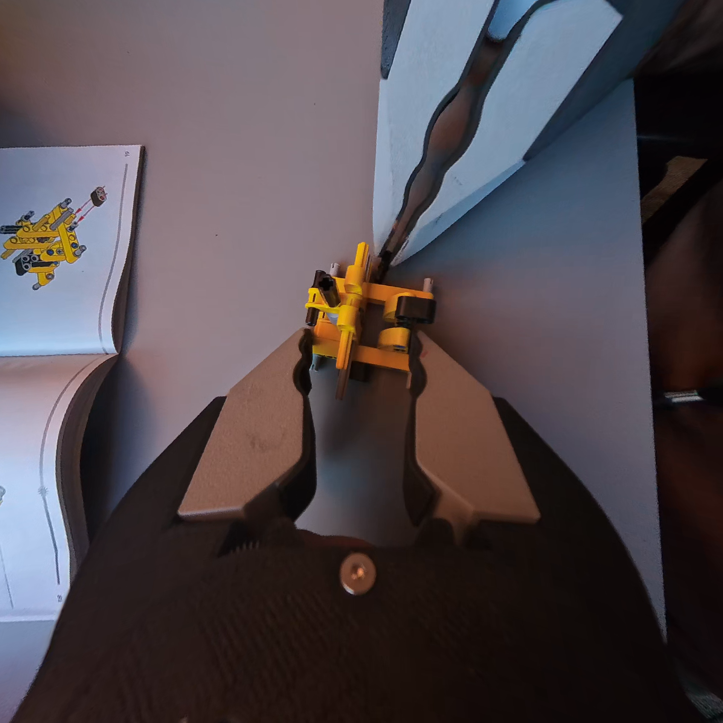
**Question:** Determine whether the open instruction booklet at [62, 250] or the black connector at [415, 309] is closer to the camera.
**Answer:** The black connector.

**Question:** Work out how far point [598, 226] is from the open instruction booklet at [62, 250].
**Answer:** 11.3 inches.

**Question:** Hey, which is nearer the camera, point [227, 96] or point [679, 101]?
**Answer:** Point [227, 96].

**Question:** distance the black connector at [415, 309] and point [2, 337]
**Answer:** 7.9 inches.

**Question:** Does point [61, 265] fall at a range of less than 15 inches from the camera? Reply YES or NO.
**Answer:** YES.

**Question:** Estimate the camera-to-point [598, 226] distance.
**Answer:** 6.5 inches.

